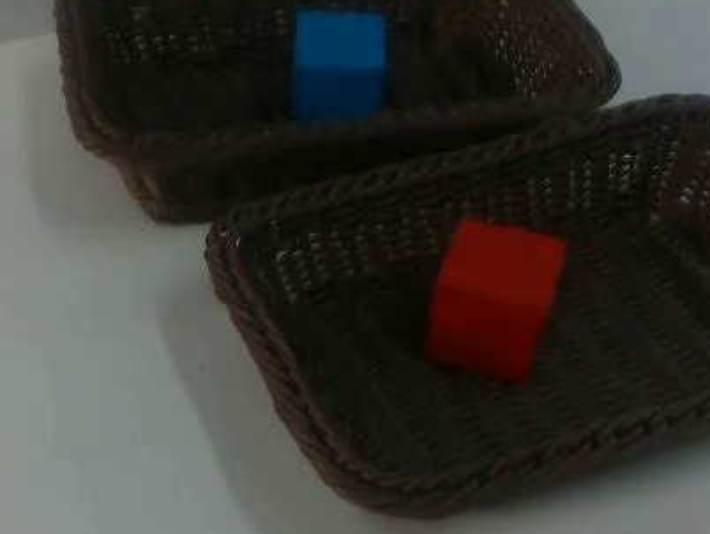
I need the width of the solid red cube at [498, 280]. I need it in millimetres. Answer in a sentence. To fit around the solid red cube at [498, 280], the fingers should spread 49 mm.
how far is it the solid red cube at [498, 280] to the plain bright blue cube at [341, 45]
I need it in millimetres. Answer in a sentence. The actual distance between the solid red cube at [498, 280] and the plain bright blue cube at [341, 45] is close to 193 mm.
Order the solid red cube at [498, 280] and the plain bright blue cube at [341, 45] by distance to the camera: which is closest? Answer in a sentence. Comparing the solid red cube at [498, 280] with the plain bright blue cube at [341, 45], the nearer to the camera is the solid red cube.
